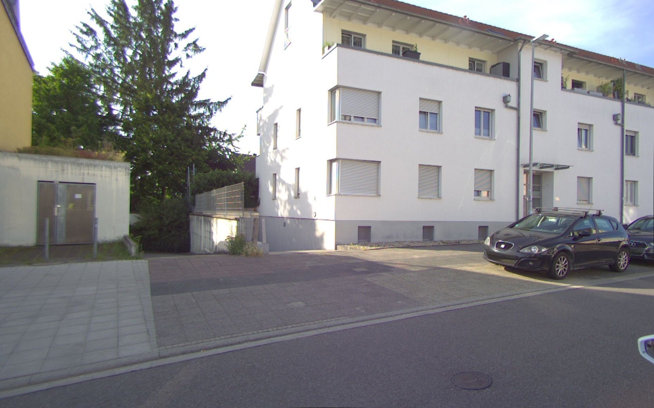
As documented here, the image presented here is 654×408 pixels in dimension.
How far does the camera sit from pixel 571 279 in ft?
24.0

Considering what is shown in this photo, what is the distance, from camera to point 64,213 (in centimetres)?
1100

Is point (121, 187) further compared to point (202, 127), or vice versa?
point (202, 127)

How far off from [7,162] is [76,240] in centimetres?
291

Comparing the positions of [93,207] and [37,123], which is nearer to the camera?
[93,207]

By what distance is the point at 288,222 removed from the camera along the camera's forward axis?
661 inches

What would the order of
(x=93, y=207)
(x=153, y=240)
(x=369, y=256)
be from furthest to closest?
(x=153, y=240), (x=93, y=207), (x=369, y=256)

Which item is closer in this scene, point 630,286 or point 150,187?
point 630,286

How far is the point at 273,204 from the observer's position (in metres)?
18.6

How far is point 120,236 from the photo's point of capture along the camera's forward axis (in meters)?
11.9

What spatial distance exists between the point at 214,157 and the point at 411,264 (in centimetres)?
2754

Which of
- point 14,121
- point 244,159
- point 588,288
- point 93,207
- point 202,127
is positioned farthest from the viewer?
point 244,159

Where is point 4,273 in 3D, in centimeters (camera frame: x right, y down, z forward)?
(-633, 126, 653)

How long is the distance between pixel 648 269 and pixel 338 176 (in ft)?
31.4

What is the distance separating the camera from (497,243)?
8.02 m

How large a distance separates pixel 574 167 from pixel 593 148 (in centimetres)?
184

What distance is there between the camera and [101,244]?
35.4 feet

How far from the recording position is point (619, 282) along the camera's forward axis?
706 cm

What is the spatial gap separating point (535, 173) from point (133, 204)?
26.4 m

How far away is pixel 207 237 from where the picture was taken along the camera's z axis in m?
15.4

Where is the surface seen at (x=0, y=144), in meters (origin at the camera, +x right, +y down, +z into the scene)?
(-10.69, -1.94, 10.90)

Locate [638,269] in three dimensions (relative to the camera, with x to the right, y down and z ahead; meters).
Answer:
(8.00, 1.58, 8.70)

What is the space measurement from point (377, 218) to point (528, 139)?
7.63 meters
